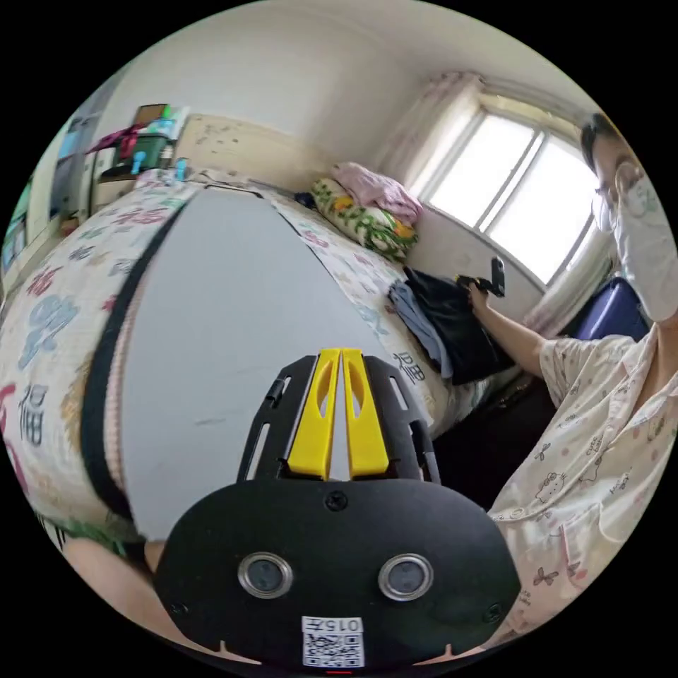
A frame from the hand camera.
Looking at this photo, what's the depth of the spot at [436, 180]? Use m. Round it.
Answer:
1.90 metres from the camera.
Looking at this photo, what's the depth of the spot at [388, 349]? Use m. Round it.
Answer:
0.65 metres from the camera.
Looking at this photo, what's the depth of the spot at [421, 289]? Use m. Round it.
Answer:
0.82 metres from the camera.
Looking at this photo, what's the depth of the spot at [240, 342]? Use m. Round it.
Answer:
0.36 metres from the camera.
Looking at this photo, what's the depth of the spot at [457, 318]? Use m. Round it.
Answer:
0.73 metres from the camera.
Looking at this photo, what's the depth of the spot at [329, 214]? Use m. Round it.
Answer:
1.86 metres from the camera.
